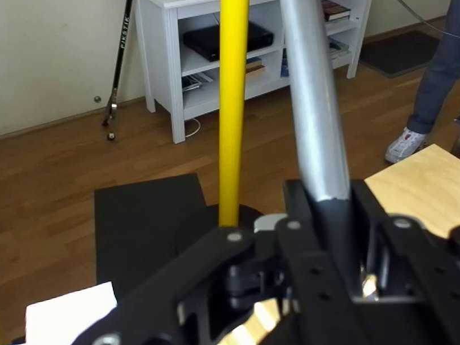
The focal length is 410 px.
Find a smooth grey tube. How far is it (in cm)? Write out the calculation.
Location: (318, 124)
Opposite edges: (291, 84), (333, 78)
Apparent size = √((333 - 291)² + (84 - 78)²) = 42 px
Real size ≈ 1.7 cm
Depth = focal length × real size / apparent size = 410 × 1.7 / 42 = 16.6 cm
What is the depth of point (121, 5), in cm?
176.6
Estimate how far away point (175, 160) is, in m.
1.77
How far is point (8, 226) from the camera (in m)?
1.48
